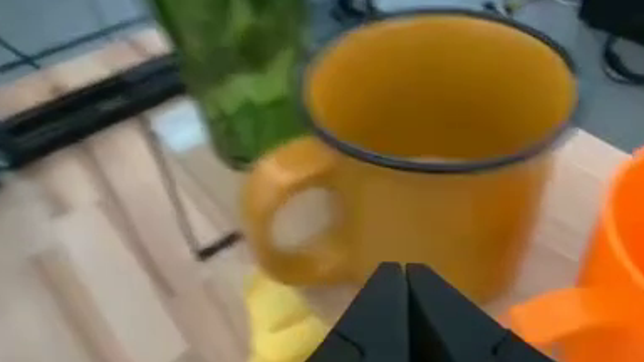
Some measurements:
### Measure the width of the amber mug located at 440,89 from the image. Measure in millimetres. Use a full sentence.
From the image, the width of the amber mug located at 440,89 is estimated at 91 mm.

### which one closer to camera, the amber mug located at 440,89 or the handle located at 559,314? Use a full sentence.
Looking at the amber mug located at 440,89 and the handle located at 559,314, what sits nearer the lens is the handle.

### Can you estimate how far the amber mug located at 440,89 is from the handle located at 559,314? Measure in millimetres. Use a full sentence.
The distance of the handle located at 559,314 from the amber mug located at 440,89 is about 130 mm.

